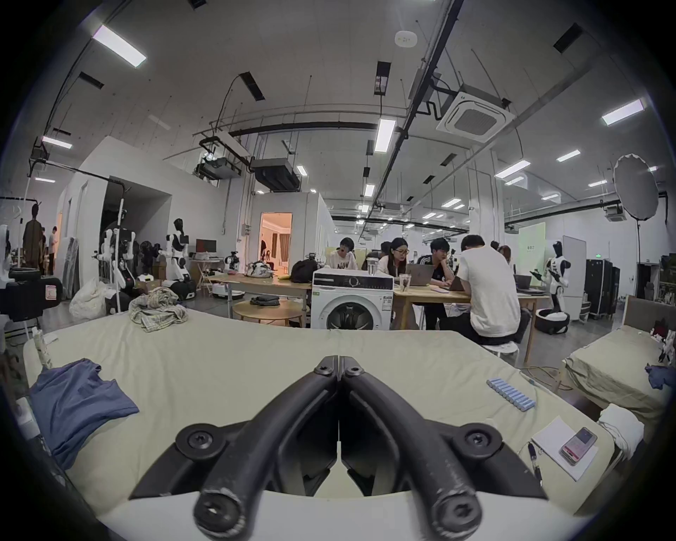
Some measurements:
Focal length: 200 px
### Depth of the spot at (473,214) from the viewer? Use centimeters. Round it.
Roughly 561 centimeters from the viewpoint.

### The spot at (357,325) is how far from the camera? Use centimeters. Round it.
That's 147 centimeters.

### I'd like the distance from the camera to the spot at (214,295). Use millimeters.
It's 3740 millimeters away.

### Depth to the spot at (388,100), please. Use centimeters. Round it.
It's roughly 387 centimeters from the lens.

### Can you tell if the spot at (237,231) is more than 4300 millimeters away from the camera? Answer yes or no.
Yes

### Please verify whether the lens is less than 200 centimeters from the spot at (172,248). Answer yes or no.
No

